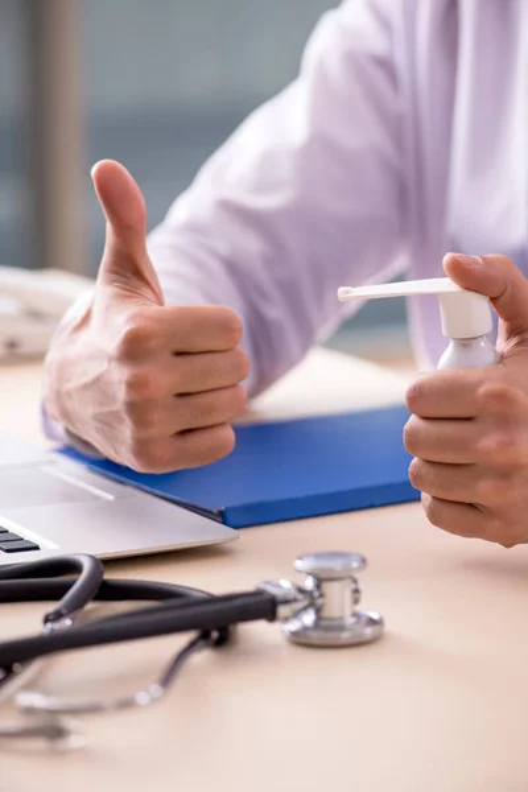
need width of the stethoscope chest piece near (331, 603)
Approximately 1.8 inches.
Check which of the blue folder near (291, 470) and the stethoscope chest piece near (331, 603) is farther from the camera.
The farther one is the blue folder.
